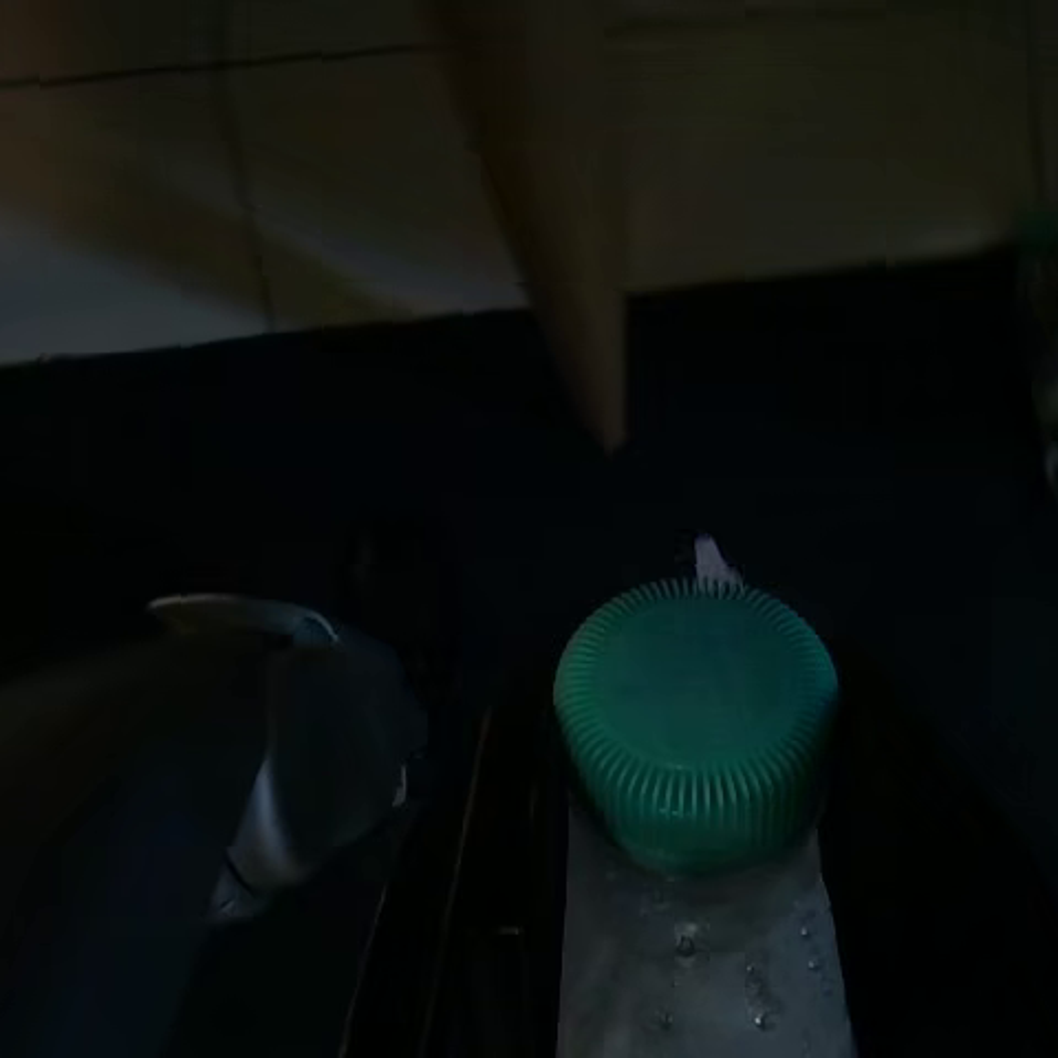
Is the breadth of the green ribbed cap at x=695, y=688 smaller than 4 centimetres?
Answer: Yes
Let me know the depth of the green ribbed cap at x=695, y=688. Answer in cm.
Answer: Estimated at 8 centimetres.
